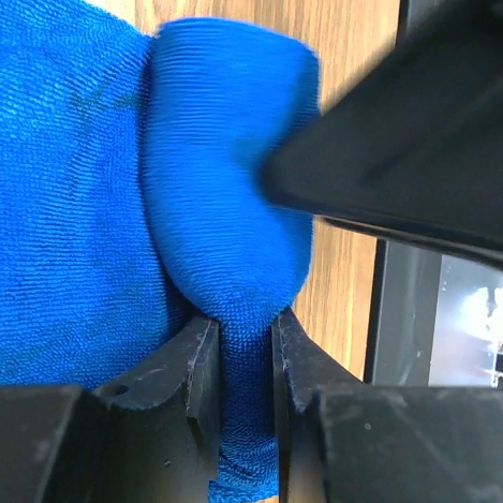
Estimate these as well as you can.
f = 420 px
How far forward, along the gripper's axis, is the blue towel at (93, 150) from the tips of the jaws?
approx. 1.8 cm
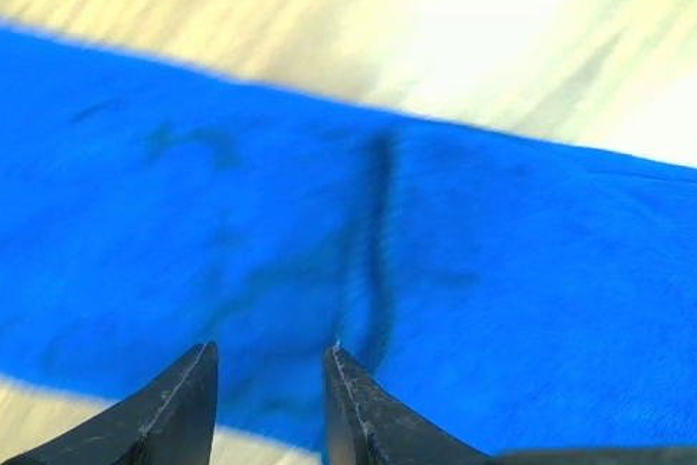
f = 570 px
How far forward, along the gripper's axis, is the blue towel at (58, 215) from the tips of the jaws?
approx. 7.2 cm
